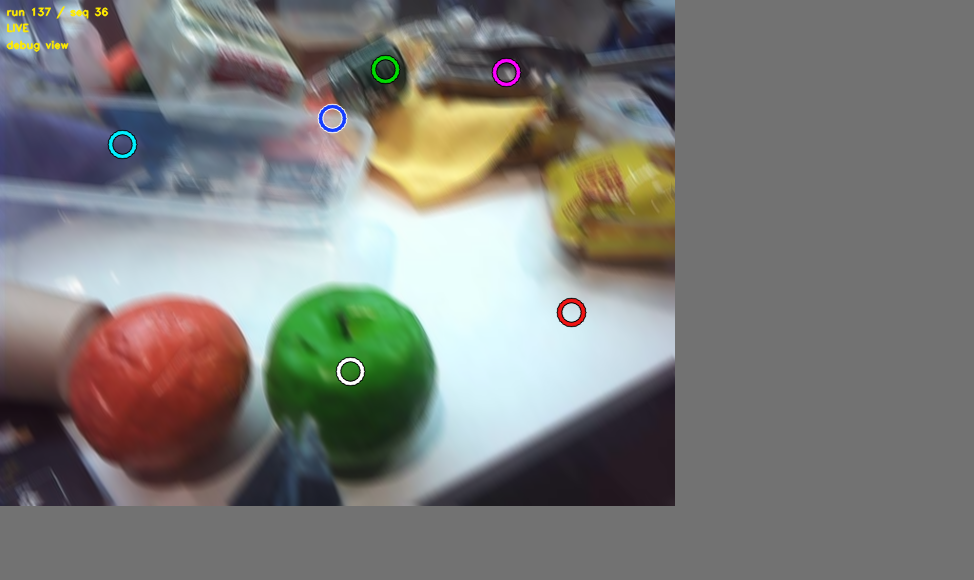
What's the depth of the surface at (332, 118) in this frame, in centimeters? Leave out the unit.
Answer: 35.5
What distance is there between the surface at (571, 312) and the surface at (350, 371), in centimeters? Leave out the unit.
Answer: 20.1
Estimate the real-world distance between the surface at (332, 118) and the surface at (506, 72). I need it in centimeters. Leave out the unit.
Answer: 25.4
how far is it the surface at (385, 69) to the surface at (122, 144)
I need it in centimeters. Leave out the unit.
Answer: 24.5
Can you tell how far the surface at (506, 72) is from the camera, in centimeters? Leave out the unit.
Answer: 50.9
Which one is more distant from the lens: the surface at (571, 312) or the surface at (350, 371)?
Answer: surface at (571, 312)
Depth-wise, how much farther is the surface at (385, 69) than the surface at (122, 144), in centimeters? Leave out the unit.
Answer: 7.3
